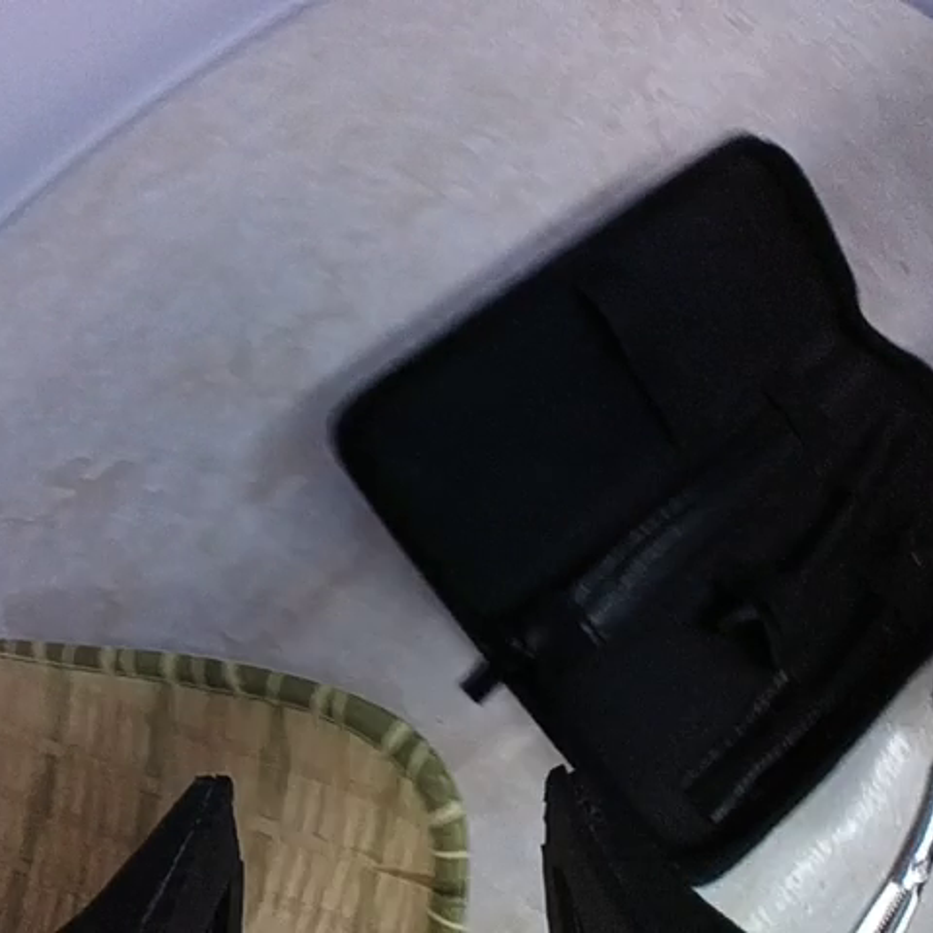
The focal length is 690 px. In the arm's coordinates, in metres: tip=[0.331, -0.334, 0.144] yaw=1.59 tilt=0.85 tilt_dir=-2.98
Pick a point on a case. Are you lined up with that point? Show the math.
Case: pixel (702, 514)
Where the gripper would land if lowered straight down: (449, 768)
Error right in the picture ≈ 0.095 m
Error up in the picture ≈ 0.080 m
Picture right, in the arm's axes = (cos(yaw), sin(yaw)) = (cos(1.59), sin(1.59)) = (-0.019, 1.000)
Picture up, in the arm's axes = (-sin(yaw), cos(yaw)) = (-1.000, -0.019)
Move = error right * picture right + error up * picture up = 0.095 * (-0.019, 1.000) + 0.080 * (-1.000, -0.019) = (-0.082, 0.093) m
Goal = tip + move = (0.331, -0.334) + (-0.082, 0.093) = (0.249, -0.241) m
Length of the move = sqrt((-0.082)^2 + 0.093^2) = 0.124 m
Lined up (within 0.02 m)? 0.124 >= 0.02, so no
